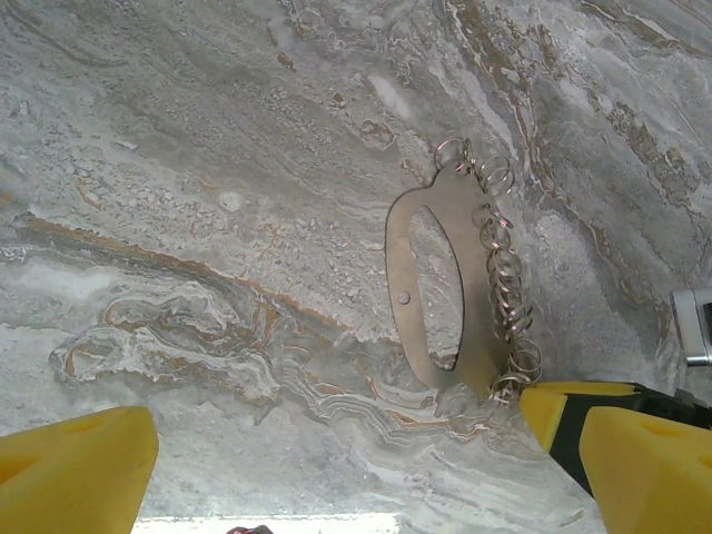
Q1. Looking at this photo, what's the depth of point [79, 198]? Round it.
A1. Maybe 20 centimetres.

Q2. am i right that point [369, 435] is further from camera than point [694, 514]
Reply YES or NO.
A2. YES

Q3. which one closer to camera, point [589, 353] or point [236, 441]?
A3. Point [236, 441] is closer.

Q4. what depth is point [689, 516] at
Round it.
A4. It's about 6 centimetres away.

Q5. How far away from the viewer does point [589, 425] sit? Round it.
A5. The depth is 9 centimetres.

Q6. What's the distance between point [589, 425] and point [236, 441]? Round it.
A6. Looks like 18 centimetres.

